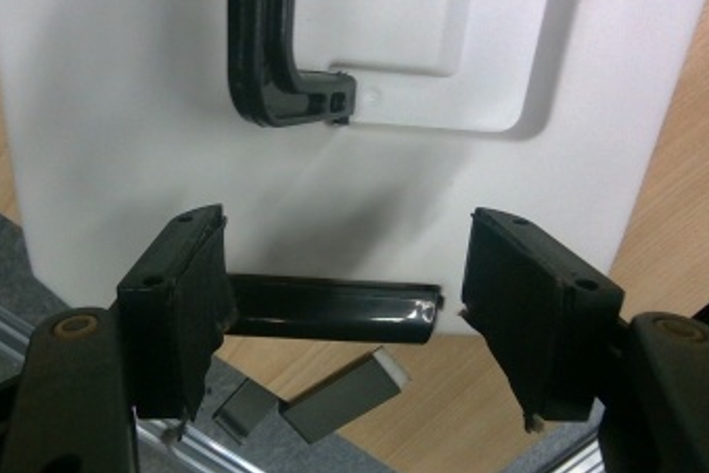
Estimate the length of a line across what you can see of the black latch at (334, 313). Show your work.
Physical size: about 1.9 cm
Edges: (333, 341), (337, 280)
Size in pixels = sqrt((337 - 333)^2 + (341 - 280)^2) = 61 px
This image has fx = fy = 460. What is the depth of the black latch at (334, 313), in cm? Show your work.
Depth = focal length * physical size / size in pixels = 460 * 1.9 / 61 = 14.3 cm
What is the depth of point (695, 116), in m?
0.147
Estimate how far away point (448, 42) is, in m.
0.116
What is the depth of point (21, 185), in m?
0.123
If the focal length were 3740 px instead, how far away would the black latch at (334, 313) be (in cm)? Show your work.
Depth = focal length * physical size / size in pixels = 3740 * 1.9 / 61 = 116.5 cm
